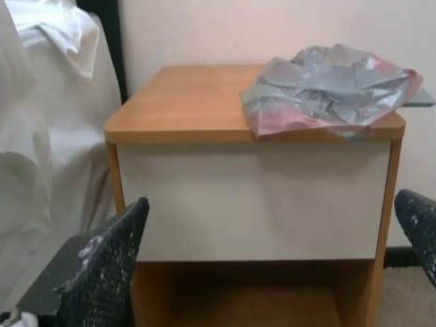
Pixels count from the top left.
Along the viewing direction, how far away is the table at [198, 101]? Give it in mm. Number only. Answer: 493
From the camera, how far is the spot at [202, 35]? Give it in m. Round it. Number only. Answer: 0.69
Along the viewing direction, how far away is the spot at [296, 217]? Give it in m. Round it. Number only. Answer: 0.44
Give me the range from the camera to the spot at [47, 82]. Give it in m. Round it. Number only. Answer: 0.44
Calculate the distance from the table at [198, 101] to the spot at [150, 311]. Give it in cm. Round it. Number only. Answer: 30
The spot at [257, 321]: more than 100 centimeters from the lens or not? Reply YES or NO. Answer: NO
